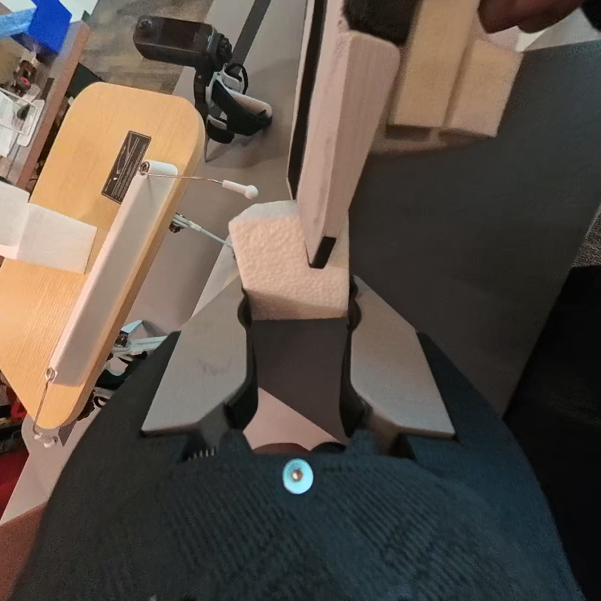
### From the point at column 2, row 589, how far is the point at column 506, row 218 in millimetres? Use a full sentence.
In the real scene, the point at column 2, row 589 and the point at column 506, row 218 are separated by 872 millimetres, point to point.

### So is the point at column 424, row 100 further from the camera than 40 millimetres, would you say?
Yes

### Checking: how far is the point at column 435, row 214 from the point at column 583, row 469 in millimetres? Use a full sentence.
A string stretched from the point at column 435, row 214 to the point at column 583, row 469 would measure 232 millimetres.

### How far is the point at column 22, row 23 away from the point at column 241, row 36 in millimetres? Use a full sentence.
Going straight from the point at column 22, row 23 to the point at column 241, row 36 covers 1410 millimetres.

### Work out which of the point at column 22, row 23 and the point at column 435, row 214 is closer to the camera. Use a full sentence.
Of the point at column 22, row 23 and the point at column 435, row 214, the shallower in depth is the point at column 435, row 214.

